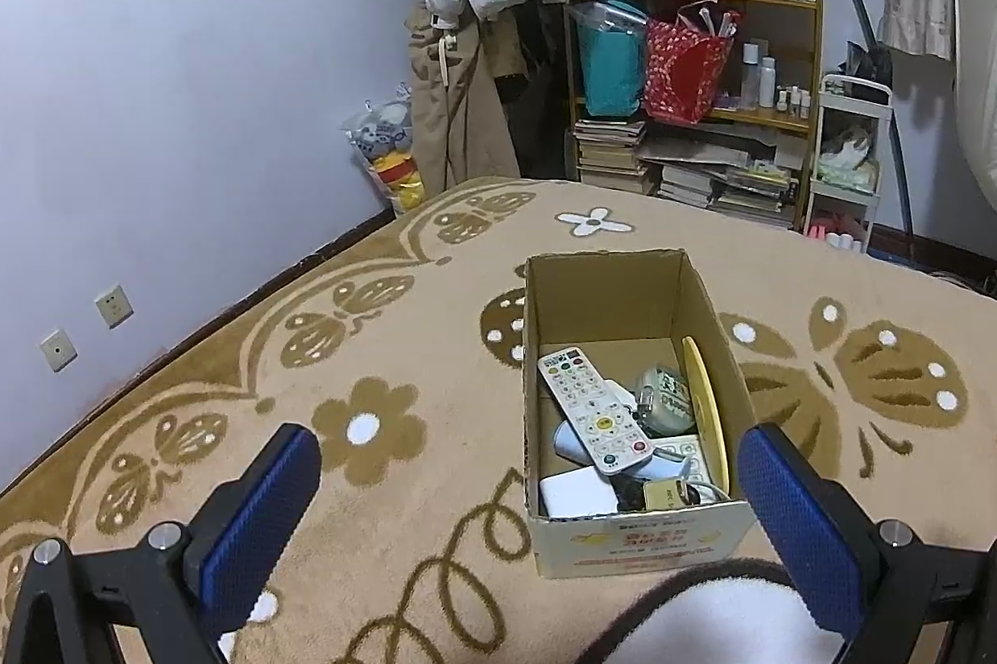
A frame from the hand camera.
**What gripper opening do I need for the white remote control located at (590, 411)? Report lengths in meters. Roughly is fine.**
roughly 0.04 m

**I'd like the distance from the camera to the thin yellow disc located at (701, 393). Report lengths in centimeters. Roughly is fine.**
Depth: 37 cm.

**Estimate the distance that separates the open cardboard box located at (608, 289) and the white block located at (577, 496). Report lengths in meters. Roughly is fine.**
I'd say 0.19 m.

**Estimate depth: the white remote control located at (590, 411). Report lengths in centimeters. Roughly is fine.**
37 cm from the camera.

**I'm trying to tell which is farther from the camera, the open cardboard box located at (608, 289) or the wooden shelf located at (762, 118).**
The wooden shelf, by depth.

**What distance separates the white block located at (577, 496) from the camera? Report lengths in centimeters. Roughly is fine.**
I'd say 33 cm.

